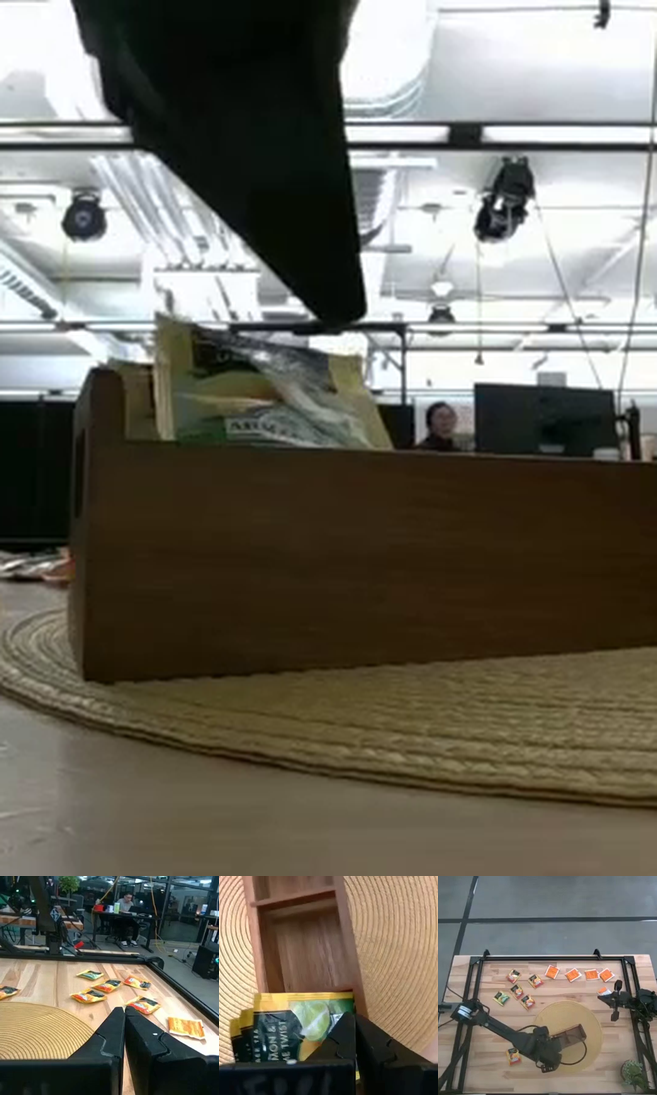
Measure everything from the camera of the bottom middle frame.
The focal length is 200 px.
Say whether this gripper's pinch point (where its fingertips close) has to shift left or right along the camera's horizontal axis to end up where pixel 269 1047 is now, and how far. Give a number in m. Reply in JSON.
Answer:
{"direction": "left", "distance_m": 0.047}

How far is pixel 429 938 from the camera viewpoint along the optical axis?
7.34 inches

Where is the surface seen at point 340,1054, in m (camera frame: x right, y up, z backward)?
(0.004, -0.022, -0.062)

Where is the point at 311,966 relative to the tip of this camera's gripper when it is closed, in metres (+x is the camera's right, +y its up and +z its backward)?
(-0.031, 0.038, -0.075)

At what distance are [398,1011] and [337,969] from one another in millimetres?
70

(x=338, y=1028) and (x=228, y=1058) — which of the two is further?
(x=228, y=1058)

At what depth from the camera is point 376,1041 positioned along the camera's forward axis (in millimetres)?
72

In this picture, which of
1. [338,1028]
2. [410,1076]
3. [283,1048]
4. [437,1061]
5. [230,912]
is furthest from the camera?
[230,912]

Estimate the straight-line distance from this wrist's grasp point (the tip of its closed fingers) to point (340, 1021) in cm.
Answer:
1.9

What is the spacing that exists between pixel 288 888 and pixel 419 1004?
6.61 inches

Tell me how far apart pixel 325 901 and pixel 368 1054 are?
0.450ft

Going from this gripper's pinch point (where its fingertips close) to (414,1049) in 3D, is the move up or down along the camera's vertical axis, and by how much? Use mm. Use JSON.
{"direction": "down", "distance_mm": 40}

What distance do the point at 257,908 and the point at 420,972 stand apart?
0.506 ft

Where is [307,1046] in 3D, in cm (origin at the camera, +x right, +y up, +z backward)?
(-1.2, -3.4, -11.1)

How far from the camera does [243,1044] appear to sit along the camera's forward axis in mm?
107

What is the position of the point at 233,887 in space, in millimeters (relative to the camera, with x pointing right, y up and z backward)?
(-101, 105, -215)

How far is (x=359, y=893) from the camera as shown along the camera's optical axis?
7.76 inches

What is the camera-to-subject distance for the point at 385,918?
7.60 inches

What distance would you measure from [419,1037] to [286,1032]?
0.439ft

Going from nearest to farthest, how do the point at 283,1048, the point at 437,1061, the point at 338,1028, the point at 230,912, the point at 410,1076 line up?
the point at 410,1076
the point at 338,1028
the point at 283,1048
the point at 437,1061
the point at 230,912

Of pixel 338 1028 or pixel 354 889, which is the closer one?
pixel 338 1028

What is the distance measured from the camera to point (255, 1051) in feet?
0.348

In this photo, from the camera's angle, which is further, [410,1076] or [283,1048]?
[283,1048]

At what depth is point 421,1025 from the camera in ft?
0.599

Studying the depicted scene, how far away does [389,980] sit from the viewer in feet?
0.619

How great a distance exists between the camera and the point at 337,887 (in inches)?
6.24

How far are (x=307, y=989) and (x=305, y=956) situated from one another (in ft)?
0.102
